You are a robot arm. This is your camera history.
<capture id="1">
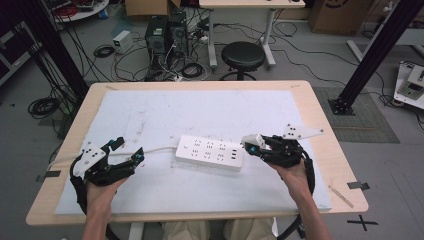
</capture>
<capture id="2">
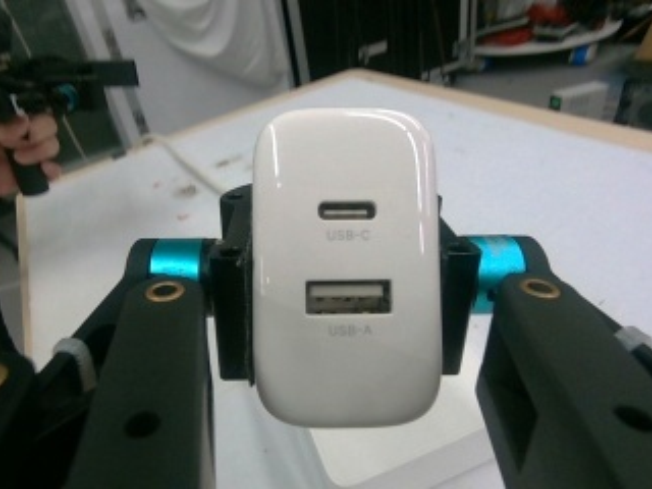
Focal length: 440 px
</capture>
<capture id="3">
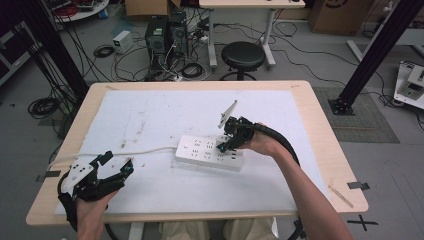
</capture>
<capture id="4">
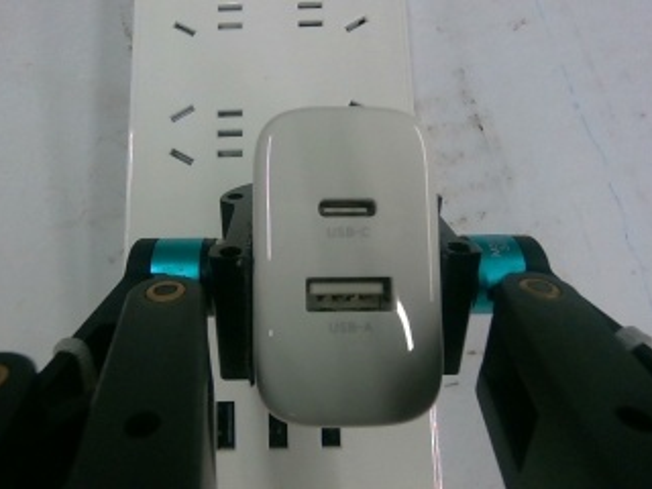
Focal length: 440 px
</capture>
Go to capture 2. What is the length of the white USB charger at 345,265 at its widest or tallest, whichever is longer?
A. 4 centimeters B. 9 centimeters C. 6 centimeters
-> C. 6 centimeters
